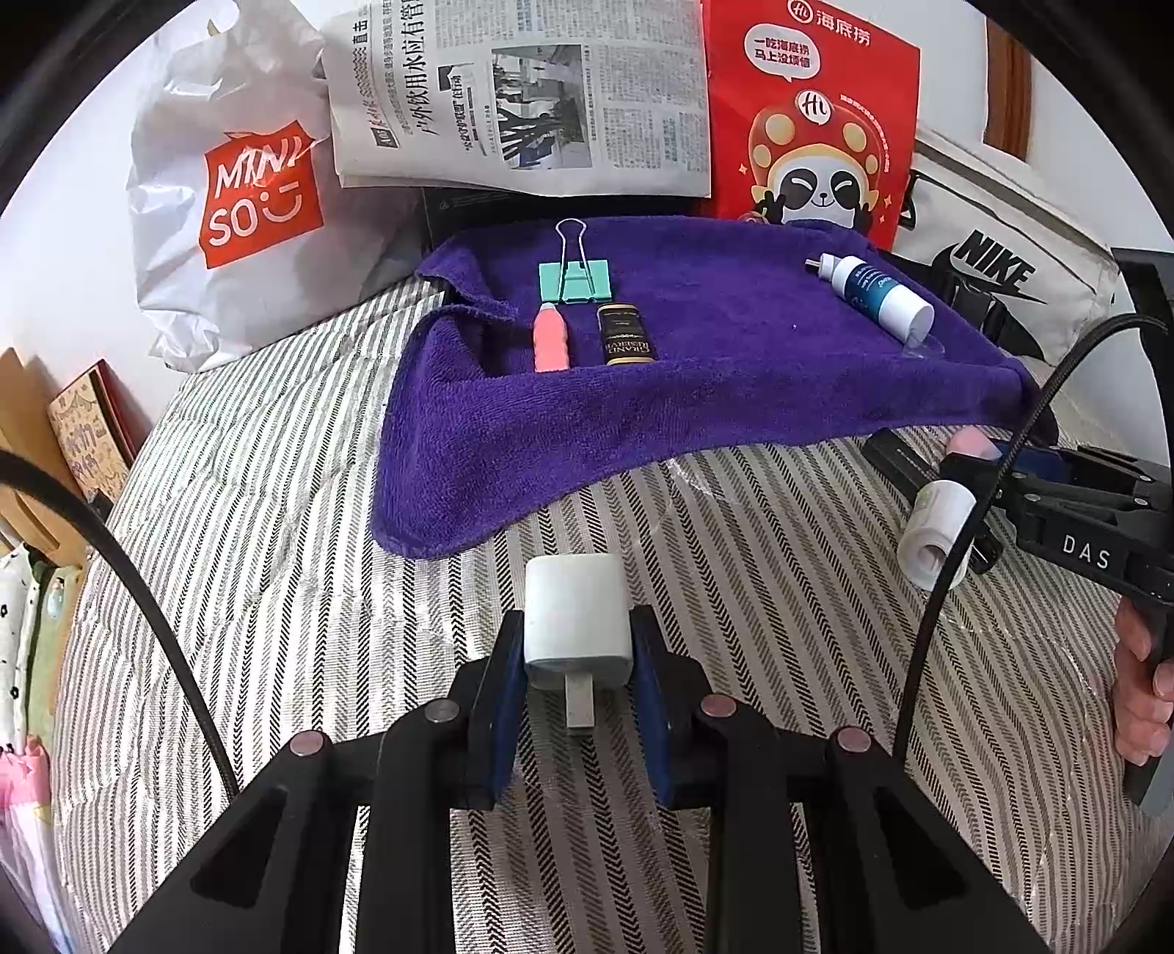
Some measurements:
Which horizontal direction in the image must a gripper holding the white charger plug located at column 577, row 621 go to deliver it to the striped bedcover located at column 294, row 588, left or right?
left
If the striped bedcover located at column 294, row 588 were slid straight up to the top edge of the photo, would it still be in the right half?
no
